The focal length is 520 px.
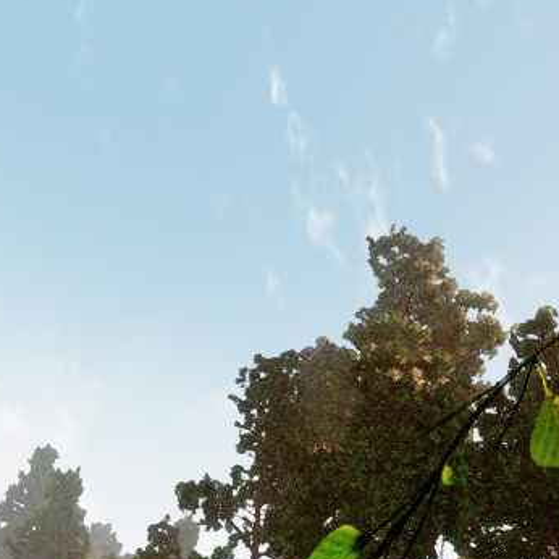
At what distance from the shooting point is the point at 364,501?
34.2 meters

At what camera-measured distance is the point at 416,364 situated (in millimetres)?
39401

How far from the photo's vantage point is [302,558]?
32.8 metres

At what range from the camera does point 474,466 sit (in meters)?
29.0

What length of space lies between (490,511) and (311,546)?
12.0 m

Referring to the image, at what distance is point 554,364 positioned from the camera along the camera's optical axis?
37326mm

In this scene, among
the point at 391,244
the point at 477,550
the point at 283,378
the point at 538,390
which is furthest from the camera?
the point at 391,244

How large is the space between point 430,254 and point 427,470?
4629 centimetres

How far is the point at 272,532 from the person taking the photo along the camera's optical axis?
3847 cm

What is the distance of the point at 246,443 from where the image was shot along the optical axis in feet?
152

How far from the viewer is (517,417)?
112 ft

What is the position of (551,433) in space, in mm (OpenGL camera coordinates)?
(1084, -635, -2089)

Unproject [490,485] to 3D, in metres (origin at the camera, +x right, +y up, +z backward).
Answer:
(11.57, -11.50, -27.91)

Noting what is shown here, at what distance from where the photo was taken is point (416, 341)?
50.3 m

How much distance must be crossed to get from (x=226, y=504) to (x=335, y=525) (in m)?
9.65

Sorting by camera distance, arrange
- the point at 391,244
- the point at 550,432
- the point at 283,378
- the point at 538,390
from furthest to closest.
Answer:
1. the point at 391,244
2. the point at 283,378
3. the point at 538,390
4. the point at 550,432

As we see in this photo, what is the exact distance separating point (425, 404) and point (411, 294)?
30.3 metres

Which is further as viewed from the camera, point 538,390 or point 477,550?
point 538,390

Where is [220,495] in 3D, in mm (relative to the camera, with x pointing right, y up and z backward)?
(-4728, -17383, -38740)

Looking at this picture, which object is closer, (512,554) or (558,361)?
(512,554)

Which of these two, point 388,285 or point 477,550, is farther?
point 388,285

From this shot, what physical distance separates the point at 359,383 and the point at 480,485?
10.3 m

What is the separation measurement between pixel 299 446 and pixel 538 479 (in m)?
17.5
